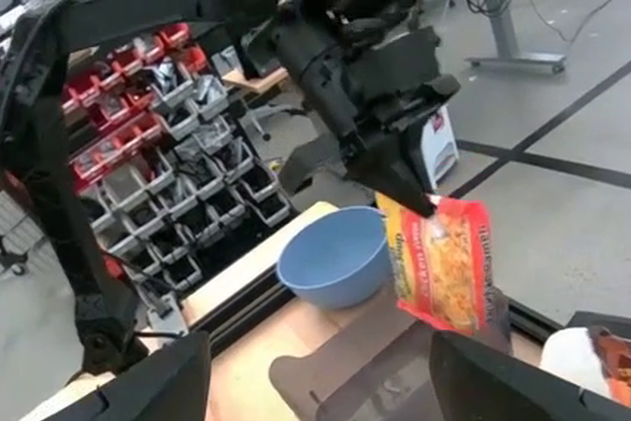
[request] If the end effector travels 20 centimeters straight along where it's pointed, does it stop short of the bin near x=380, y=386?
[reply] Yes.
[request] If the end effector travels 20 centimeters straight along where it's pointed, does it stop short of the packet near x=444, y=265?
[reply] Yes.
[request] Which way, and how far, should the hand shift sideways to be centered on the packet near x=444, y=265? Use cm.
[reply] To line the gripper up with the packet near x=444, y=265, it needs to move 13.2 centimeters to the right.
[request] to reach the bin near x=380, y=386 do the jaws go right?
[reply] Yes.
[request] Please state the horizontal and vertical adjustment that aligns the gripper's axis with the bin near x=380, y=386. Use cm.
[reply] The alignment correction needed for the bin near x=380, y=386 in the end effector's frame is 9.5 centimeters to the right and 21.9 centimeters down.
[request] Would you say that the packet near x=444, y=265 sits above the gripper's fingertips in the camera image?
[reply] Yes.
